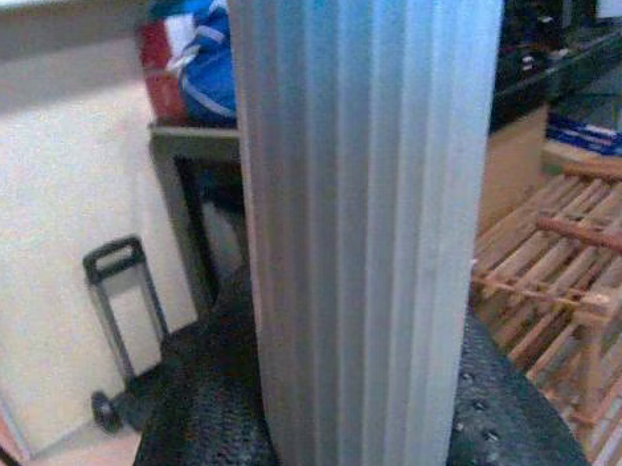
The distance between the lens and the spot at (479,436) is 6.0 cm.
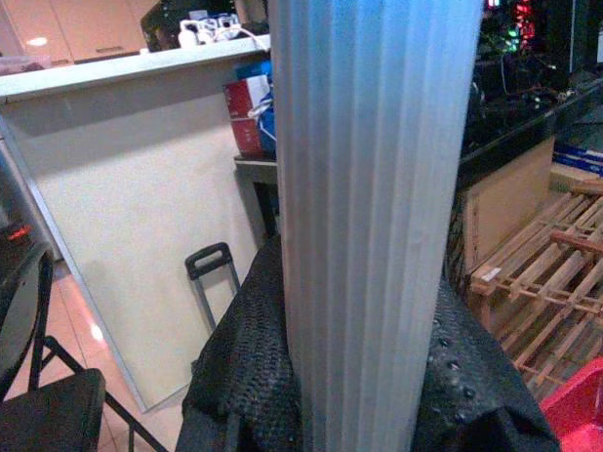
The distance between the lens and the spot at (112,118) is 104.0 cm.
